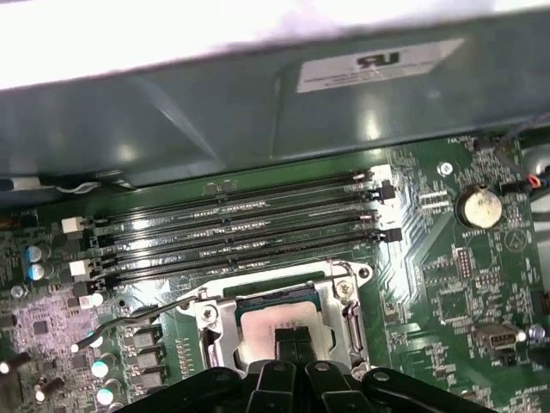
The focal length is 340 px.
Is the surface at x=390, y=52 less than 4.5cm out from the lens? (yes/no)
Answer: no
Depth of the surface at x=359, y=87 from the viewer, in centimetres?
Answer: 7.9
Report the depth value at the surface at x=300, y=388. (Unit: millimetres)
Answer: 107
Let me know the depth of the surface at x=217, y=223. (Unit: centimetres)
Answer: 17.5
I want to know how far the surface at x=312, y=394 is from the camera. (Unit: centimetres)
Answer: 9.8
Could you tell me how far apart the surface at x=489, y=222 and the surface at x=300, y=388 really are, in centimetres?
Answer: 13.3
